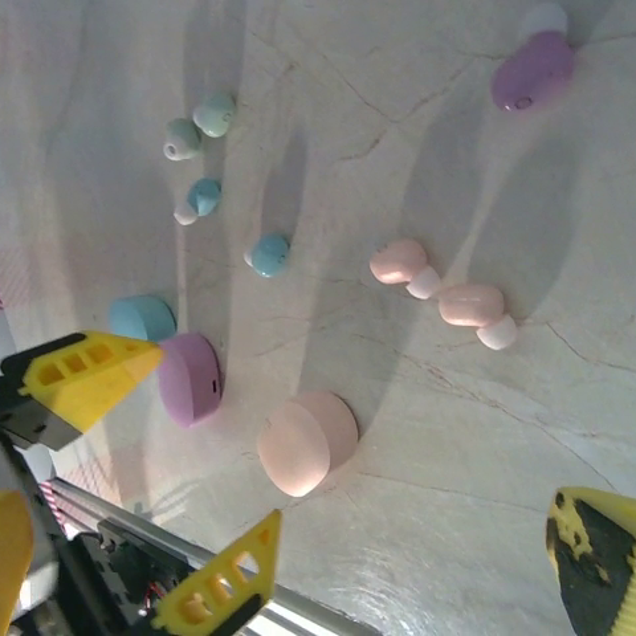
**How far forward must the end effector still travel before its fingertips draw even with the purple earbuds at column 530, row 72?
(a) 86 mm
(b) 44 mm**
a

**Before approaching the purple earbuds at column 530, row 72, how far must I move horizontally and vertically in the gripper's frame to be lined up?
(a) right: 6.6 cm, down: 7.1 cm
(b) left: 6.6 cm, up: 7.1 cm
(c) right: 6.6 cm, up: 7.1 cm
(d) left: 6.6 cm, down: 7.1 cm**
c

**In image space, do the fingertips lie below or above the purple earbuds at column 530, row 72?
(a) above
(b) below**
b

